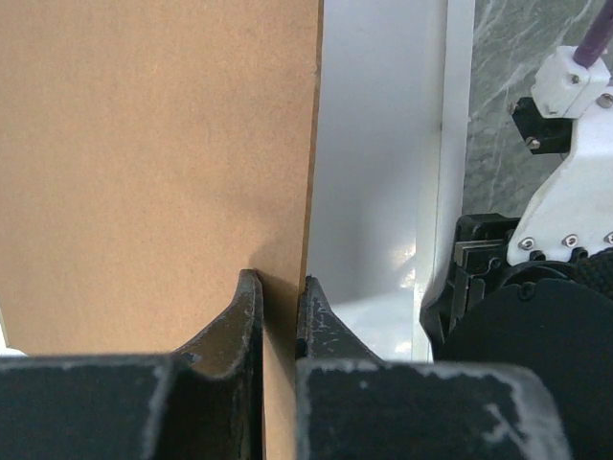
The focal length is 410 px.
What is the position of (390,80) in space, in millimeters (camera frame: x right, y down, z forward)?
(54, -97, 268)

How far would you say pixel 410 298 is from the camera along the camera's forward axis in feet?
0.989

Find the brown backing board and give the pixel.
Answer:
(124, 163)

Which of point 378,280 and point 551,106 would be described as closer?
point 551,106

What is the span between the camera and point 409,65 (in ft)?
0.861

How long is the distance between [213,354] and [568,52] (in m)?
0.167

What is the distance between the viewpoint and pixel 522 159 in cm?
25.8

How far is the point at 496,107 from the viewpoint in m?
0.255

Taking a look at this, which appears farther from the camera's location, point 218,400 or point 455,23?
point 455,23

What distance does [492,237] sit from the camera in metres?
0.186

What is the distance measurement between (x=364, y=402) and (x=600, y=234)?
18.4 centimetres

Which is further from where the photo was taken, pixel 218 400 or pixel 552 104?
pixel 552 104

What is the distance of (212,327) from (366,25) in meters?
0.237

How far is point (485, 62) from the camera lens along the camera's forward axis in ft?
0.822

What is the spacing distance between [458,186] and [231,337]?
0.740 feet

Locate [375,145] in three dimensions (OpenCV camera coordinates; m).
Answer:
(0.047, -0.057, 0.280)

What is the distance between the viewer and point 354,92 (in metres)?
0.275

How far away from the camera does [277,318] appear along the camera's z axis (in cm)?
9.9
